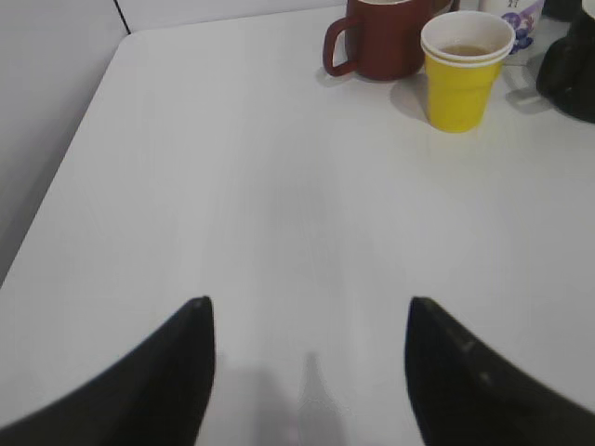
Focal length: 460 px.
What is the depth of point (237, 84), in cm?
51.3
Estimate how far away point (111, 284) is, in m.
0.35
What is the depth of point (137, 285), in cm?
34.9
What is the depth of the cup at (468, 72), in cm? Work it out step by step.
Physical size ≈ 5.9 cm
Opposite edges: (426, 55), (492, 83)
Size in pixels = √((492 - 426)² + (83 - 55)²) = 72 px
Depth = focal length · physical size / size in pixels = 460 · 5.9 / 72 = 37.7 cm
